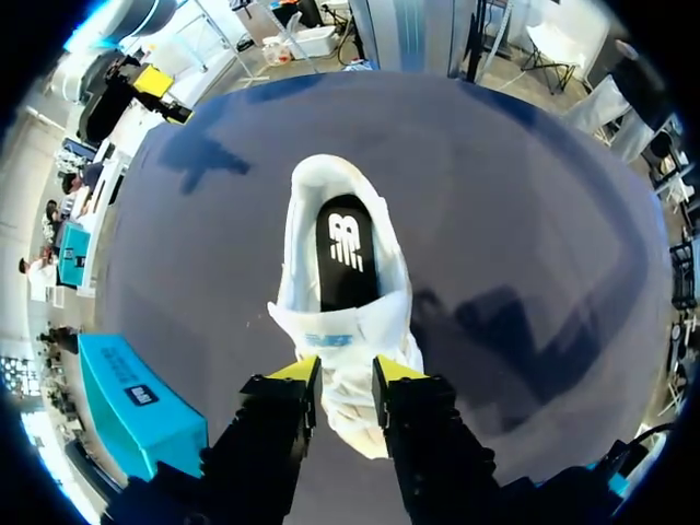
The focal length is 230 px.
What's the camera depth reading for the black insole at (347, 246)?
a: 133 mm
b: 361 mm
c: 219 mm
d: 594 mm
c
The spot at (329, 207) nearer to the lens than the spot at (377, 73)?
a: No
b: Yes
b
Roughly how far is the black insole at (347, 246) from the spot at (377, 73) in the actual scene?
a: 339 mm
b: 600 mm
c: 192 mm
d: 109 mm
a
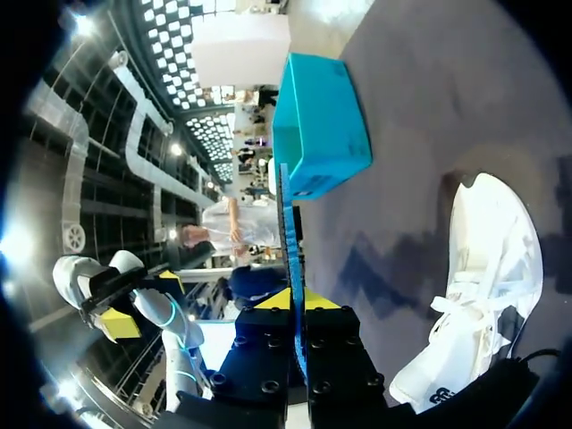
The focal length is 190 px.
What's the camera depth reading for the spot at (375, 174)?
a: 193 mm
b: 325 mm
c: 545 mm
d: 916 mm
b
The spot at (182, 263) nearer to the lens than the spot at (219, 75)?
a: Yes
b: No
b
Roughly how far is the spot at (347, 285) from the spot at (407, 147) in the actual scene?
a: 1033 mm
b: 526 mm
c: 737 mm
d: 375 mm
d
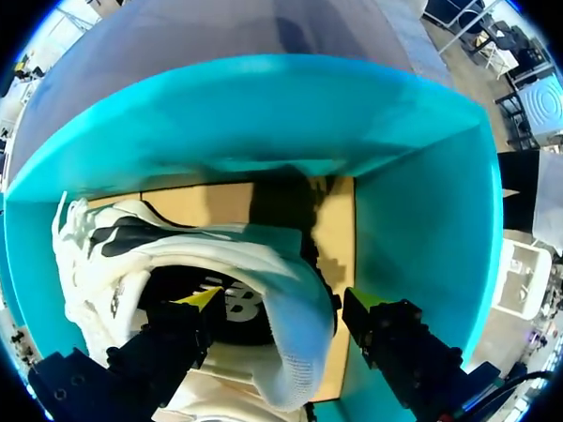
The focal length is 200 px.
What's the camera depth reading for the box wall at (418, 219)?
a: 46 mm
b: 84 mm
b
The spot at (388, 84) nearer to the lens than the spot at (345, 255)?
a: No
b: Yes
b
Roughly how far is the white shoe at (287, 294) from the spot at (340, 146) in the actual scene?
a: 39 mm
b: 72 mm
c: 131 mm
b
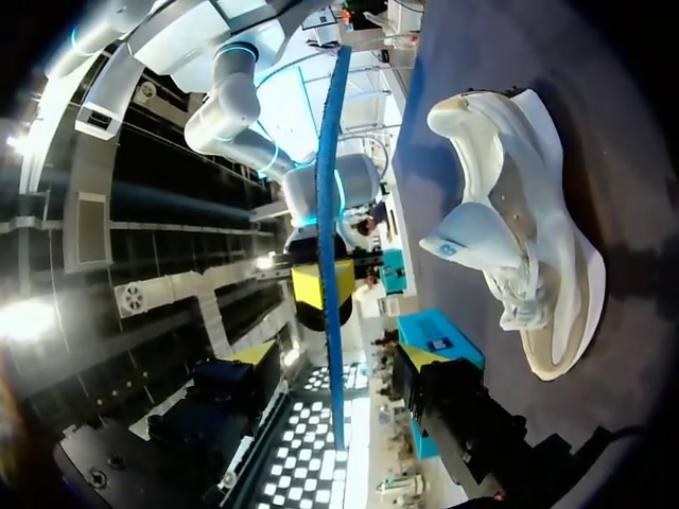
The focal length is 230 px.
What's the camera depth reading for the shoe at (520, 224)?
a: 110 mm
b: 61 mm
a
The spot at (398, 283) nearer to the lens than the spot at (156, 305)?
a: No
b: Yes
b
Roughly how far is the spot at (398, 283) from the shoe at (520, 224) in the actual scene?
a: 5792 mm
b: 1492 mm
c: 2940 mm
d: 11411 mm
b
